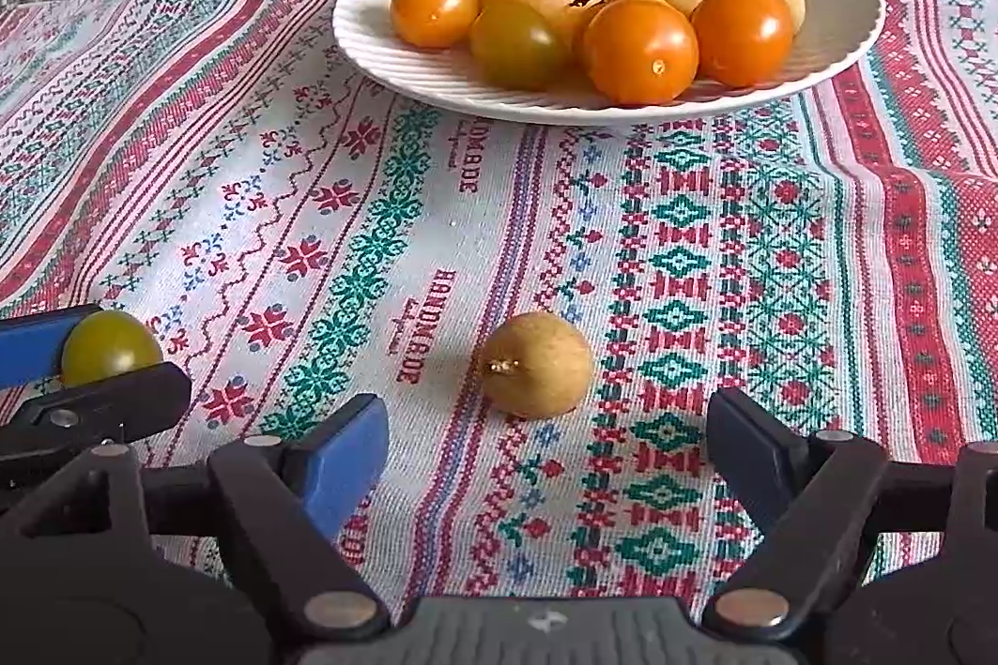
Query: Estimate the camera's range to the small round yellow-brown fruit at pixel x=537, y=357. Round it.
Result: 15 cm
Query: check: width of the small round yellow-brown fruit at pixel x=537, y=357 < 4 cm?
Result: yes
